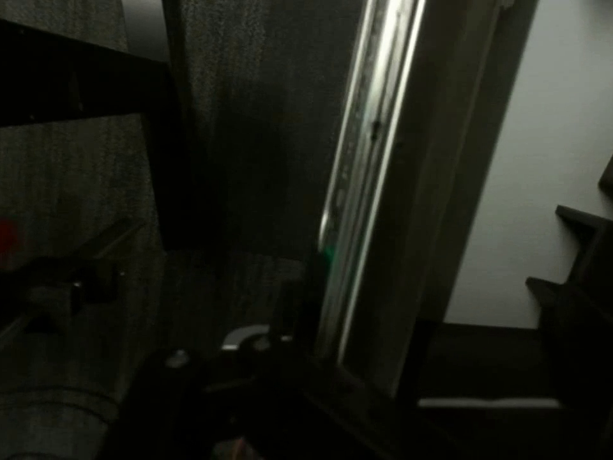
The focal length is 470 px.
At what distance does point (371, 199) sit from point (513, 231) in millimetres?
94

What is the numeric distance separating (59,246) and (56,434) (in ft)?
1.570

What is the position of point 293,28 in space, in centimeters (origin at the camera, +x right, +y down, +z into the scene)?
(-2.4, -38.9, 91.2)

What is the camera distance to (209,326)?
107.9 centimetres

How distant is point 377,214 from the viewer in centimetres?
12.4

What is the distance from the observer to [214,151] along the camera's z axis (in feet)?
3.173

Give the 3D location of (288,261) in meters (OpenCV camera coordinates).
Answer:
(-0.038, 0.071, 1.057)

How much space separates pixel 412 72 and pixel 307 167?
2.914ft

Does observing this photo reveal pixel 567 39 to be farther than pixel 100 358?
No

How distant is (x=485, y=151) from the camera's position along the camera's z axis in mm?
178

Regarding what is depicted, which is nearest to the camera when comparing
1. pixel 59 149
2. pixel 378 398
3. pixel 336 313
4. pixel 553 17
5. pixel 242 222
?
pixel 378 398

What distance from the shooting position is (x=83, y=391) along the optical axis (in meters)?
1.096

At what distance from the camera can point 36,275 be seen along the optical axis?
8.91 inches

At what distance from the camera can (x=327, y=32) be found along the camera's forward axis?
36.22 inches

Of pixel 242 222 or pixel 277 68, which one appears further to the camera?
pixel 242 222

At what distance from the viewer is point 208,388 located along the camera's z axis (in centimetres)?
11.1

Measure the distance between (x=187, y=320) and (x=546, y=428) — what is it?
1.044m

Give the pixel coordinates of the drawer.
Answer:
[446,172]
